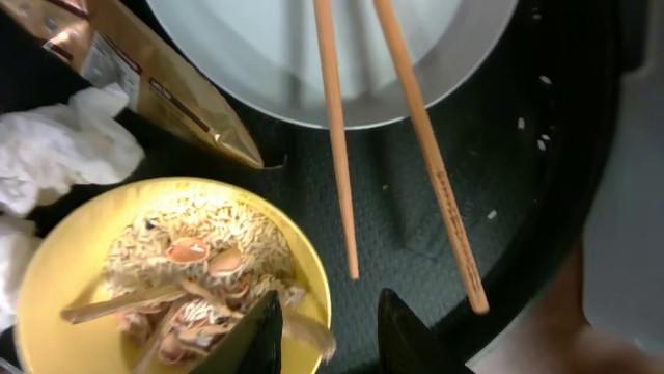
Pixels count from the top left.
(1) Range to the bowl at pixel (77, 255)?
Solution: 5.7 inches
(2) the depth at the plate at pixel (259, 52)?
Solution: 6.7 inches
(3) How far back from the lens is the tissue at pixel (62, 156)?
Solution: 5.2 inches
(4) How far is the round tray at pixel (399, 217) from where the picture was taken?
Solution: 7.8 inches
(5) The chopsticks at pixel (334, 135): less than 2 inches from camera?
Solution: Nope
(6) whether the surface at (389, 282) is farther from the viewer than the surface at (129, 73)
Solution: Yep
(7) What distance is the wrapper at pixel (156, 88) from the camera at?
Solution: 5.5 inches
